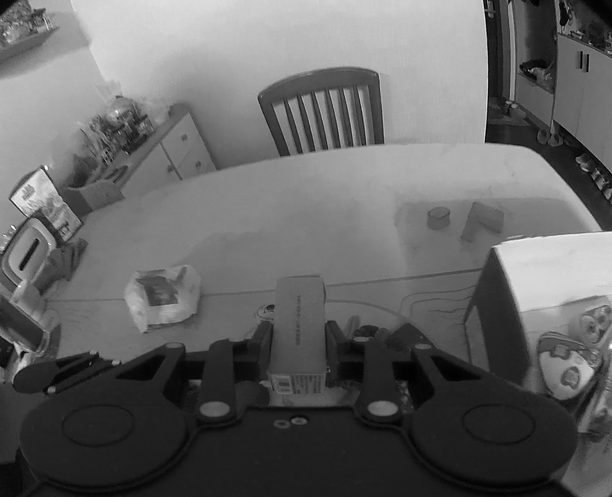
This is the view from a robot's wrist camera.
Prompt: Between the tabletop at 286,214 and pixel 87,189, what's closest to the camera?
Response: The tabletop at 286,214

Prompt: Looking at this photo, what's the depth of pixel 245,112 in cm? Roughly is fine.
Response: 107 cm

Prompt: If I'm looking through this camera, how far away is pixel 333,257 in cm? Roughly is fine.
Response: 34 cm

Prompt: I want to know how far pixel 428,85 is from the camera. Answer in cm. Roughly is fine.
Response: 91 cm

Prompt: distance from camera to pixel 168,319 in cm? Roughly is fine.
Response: 33 cm

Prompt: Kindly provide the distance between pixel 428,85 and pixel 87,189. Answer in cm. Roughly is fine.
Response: 127 cm

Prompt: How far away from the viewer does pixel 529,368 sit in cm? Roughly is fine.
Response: 11 cm

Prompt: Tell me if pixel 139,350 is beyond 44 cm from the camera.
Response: Nope

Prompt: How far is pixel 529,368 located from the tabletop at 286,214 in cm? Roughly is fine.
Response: 36 cm

